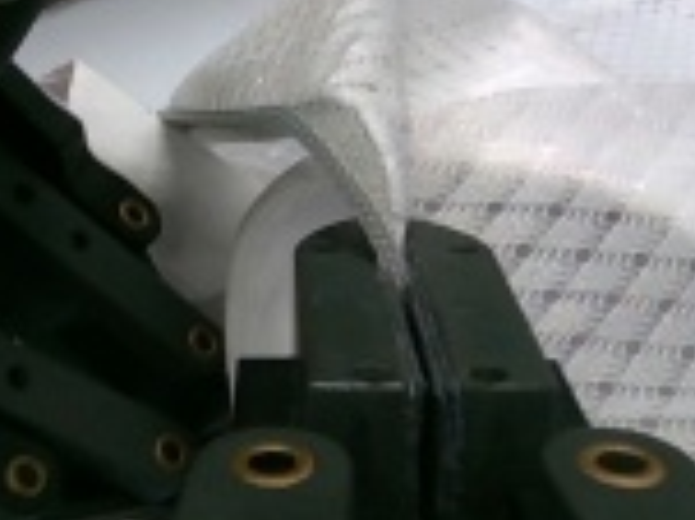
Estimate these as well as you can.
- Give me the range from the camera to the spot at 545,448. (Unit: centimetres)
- About 8.7 cm.
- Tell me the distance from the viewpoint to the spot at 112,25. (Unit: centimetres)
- About 31.4 cm.
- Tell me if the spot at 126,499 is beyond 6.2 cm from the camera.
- Yes.
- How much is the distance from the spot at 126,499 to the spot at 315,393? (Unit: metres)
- About 0.032 m.
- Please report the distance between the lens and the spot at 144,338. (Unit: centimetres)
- About 14.1 cm.
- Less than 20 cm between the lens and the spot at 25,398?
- Yes.
